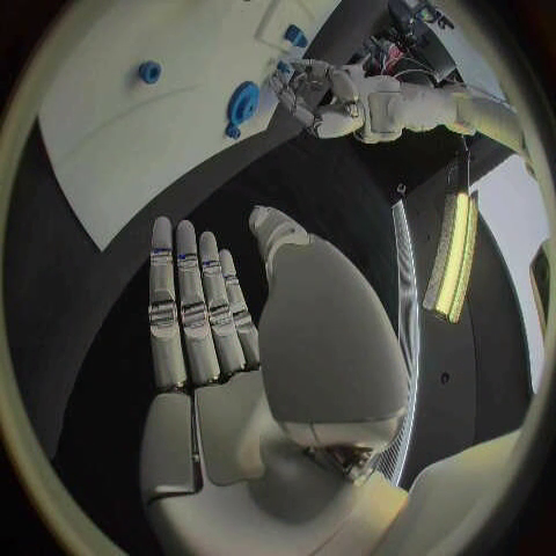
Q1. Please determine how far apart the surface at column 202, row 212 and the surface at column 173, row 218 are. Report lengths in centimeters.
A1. 7.5 cm

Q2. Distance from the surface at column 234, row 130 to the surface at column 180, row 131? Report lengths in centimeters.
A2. 10.4 cm

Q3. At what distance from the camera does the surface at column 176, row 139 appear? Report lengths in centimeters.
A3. 13.3 cm

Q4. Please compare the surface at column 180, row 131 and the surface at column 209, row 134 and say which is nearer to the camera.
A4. the surface at column 180, row 131

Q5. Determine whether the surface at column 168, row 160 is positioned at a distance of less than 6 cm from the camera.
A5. no

